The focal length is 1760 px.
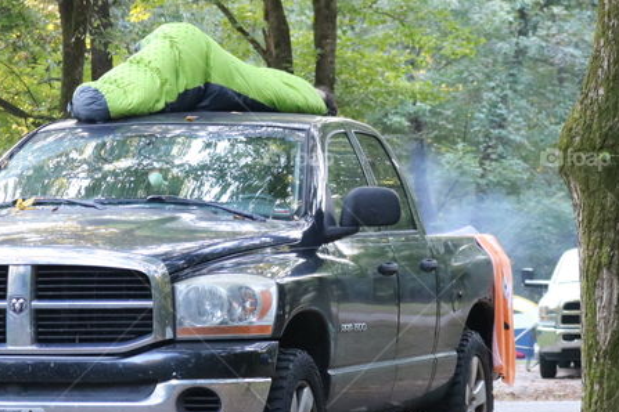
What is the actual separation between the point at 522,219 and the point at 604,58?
1668 inches

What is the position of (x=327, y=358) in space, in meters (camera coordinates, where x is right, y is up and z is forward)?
(0.09, -0.79, 9.06)

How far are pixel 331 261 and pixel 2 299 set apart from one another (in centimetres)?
185

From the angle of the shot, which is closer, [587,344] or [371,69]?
[587,344]

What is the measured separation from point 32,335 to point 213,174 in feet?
5.82

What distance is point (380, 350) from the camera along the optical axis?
986 cm

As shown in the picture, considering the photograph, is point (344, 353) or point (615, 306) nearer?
point (615, 306)

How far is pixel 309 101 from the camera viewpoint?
11246mm

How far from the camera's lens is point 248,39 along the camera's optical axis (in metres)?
24.9

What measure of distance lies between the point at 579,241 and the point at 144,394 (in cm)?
277

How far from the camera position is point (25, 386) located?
814cm

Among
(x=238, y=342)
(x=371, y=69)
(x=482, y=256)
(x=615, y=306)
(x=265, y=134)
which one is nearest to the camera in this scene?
(x=615, y=306)

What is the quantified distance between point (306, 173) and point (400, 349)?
4.15ft

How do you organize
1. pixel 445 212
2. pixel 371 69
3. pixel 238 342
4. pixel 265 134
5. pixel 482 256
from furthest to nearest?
pixel 445 212, pixel 371 69, pixel 482 256, pixel 265 134, pixel 238 342

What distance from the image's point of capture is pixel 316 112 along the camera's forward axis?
11.5 metres

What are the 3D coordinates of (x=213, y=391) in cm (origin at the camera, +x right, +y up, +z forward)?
(-44, -85, 802)

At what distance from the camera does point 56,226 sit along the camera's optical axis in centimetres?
870

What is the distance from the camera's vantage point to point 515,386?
2703 centimetres

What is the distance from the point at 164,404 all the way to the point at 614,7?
3.15 meters

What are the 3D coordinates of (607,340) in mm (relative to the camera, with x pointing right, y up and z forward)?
(955, -433, 5667)

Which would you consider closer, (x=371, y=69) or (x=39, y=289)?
(x=39, y=289)

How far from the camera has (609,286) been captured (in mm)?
5678

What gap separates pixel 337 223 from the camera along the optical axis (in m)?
9.59
